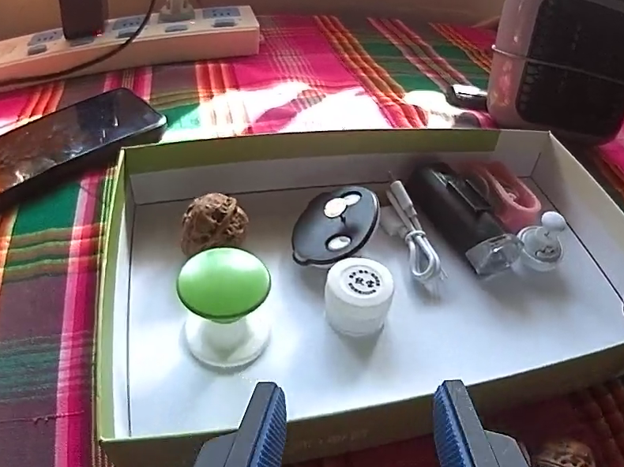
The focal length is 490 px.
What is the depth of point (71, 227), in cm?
21.4
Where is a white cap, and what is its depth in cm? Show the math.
Location: (359, 285)
Edges: (359, 257), (359, 335)
Apparent span = 335 - 257 = 78 px
True span: about 3.1 cm
Distance = focal length * true span / apparent span = 490 * 3.1 / 78 = 19.5 cm
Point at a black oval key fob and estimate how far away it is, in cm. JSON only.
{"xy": [333, 228], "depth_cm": 21.0}
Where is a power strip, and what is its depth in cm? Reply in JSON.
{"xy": [223, 31], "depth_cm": 35.2}
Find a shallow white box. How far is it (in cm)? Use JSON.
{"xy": [517, 334], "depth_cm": 20.6}
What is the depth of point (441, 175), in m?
0.243
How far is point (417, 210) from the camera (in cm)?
25.1
